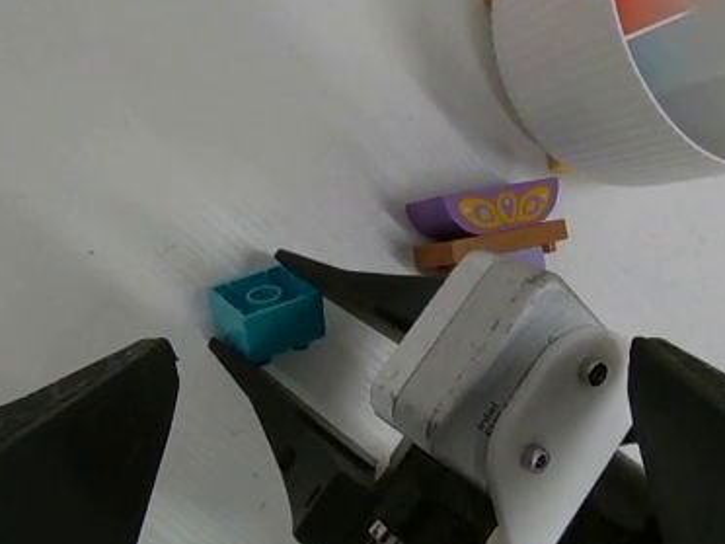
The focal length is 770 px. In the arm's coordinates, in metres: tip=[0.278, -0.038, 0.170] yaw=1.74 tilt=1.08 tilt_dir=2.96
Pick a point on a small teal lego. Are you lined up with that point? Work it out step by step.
Small teal lego: pixel (267, 310)
Where the gripper would land, going straight down: (385, 355)
Offset right in the image ≈ 0.022 m (as if seen from straight overhead; perspective puts the point's pixel left of the landing spot)
Offset up in the image ≈ 0.014 m
Image right, in the arm's axes = (cos(yaw), sin(yaw)) = (cos(1.74), sin(1.74)) = (-0.168, 0.986)
Image up, in the arm's axes = (-sin(yaw), cos(yaw)) = (-0.986, -0.168)
Move = offset right × image right + offset up × image up = 0.022 × (-0.168, 0.986) + 0.014 × (-0.986, -0.168) = (-0.018, 0.019) m
Goal = tip + move = (0.278, -0.038) + (-0.018, 0.019) = (0.260, -0.019) m
Distance to move = √((-0.018)² + 0.019²) = 0.026 m
Lined up (within 0.02 m)? 0.026 ≥ 0.02, so no
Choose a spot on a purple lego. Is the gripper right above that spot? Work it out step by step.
Purple lego: pixel (505, 207)
Where the gripper would land, going straight down: (385, 355)
Offset right in the image ≈ 0.128 m
Offset up in the image ≈ 0.059 m
Image right, in the arm's axes = (cos(yaw), sin(yaw)) = (cos(1.74), sin(1.74)) = (-0.168, 0.986)
Image up, in the arm's axes = (-sin(yaw), cos(yaw)) = (-0.986, -0.168)
Move = offset right × image right + offset up × image up = 0.128 × (-0.168, 0.986) + 0.059 × (-0.986, -0.168) = (-0.080, 0.116) m
Goal = tip + move = (0.278, -0.038) + (-0.080, 0.116) = (0.198, 0.078) m
Distance to move = √((-0.080)² + 0.116²) = 0.141 m
Lined up (within 0.02 m)? 0.141 ≥ 0.02, so no
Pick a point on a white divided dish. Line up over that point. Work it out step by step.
White divided dish: pixel (700, 75)
Where the gripper would land, going straight down: (385, 355)
Offset right in the image ≈ 0.196 m
Offset up in the image ≈ 0.115 m
Image right, in the arm's axes = (cos(yaw), sin(yaw)) = (cos(1.74), sin(1.74)) = (-0.168, 0.986)
Image up, in the arm's axes = (-sin(yaw), cos(yaw)) = (-0.986, -0.168)
Move = offset right × image right + offset up × image up = 0.196 × (-0.168, 0.986) + 0.115 × (-0.986, -0.168) = (-0.146, 0.174) m
Goal = tip + move = (0.278, -0.038) + (-0.146, 0.174) = (0.132, 0.136) m
Distance to move = √((-0.146)² + 0.174²) = 0.227 m
Lined up before the move (within 0.02 m)? 0.227 ≥ 0.02, so no
